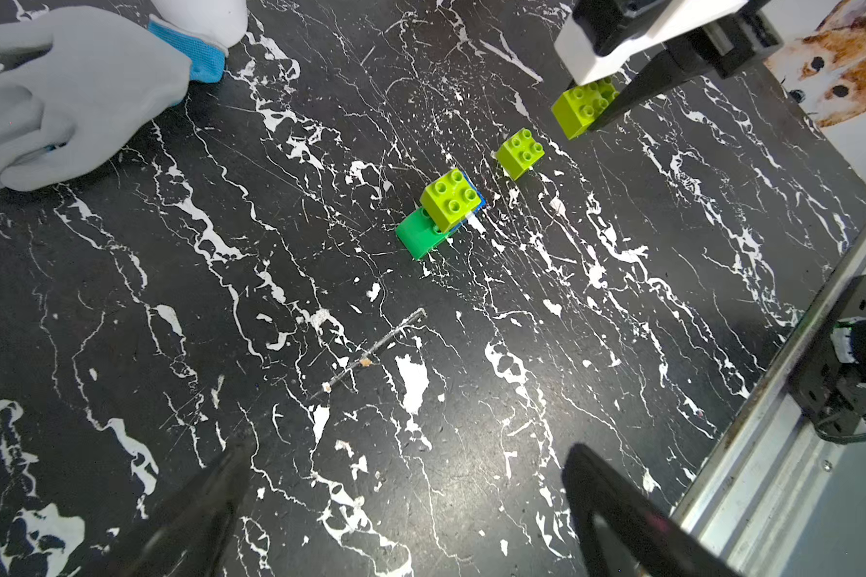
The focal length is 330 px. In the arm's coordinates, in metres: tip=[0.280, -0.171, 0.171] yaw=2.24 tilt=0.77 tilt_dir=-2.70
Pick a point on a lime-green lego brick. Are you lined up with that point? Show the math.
Lime-green lego brick: at (521, 150)
Where the gripper would land if lowered straight down: (365, 414)
Error right in the picture ≈ 0.135 m
Error up in the picture ≈ 0.214 m
Picture right, in the arm's axes = (cos(yaw), sin(yaw)) = (cos(2.24), sin(2.24)) = (-0.620, 0.784)
Picture up, in the arm's axes = (-sin(yaw), cos(yaw)) = (-0.784, -0.620)
Move = error right × picture right + error up × picture up = 0.135 × (-0.620, 0.784) + 0.214 × (-0.784, -0.620) = (-0.251, -0.027) m
Goal = tip + move = (0.280, -0.171) + (-0.251, -0.027) = (0.029, -0.198) m
Length of the move = √((-0.251)² + (-0.027)²) = 0.252 m
Lined up (within 0.02 m)? 0.252 ≥ 0.02, so no
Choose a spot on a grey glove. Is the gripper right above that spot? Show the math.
Grey glove: at (81, 96)
Where the gripper would land if lowered straight down: (365, 414)
Error right in the picture ≈ -0.208 m
Error up in the picture ≈ 0.204 m
Picture right, in the arm's axes = (cos(yaw), sin(yaw)) = (cos(2.24), sin(2.24)) = (-0.620, 0.784)
Picture up, in the arm's axes = (-sin(yaw), cos(yaw)) = (-0.784, -0.620)
Move = error right × picture right + error up × picture up = -0.208 × (-0.620, 0.784) + 0.204 × (-0.784, -0.620) = (-0.031, -0.290) m
Goal = tip + move = (0.280, -0.171) + (-0.031, -0.290) = (0.249, -0.461) m
Length of the move = √((-0.031)² + (-0.290)²) = 0.292 m
Lined up (within 0.02 m)? 0.292 ≥ 0.02, so no
